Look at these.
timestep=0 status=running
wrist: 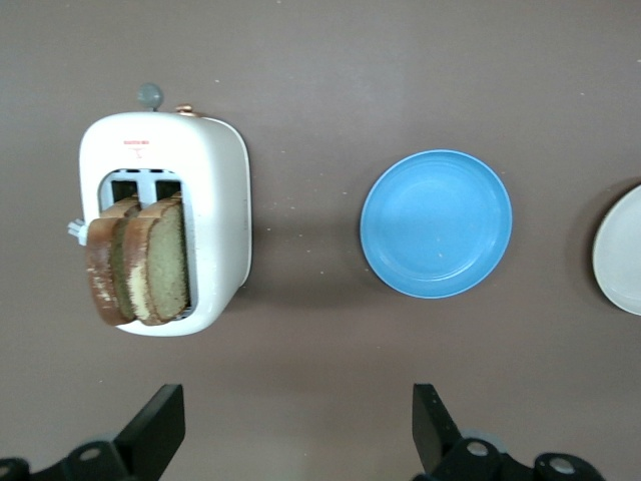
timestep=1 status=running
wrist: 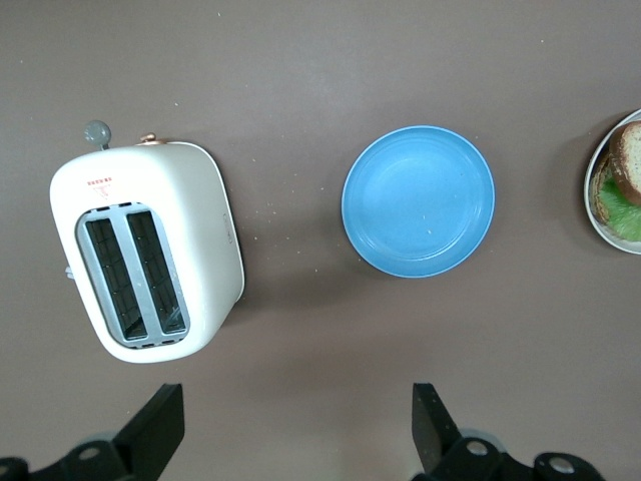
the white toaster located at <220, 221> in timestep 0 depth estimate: 38.0 centimeters.
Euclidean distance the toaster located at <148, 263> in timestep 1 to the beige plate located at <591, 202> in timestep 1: 55.2 centimeters.
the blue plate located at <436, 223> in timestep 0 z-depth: 52.6 centimeters.
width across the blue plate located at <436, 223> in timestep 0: 19.8 centimeters.
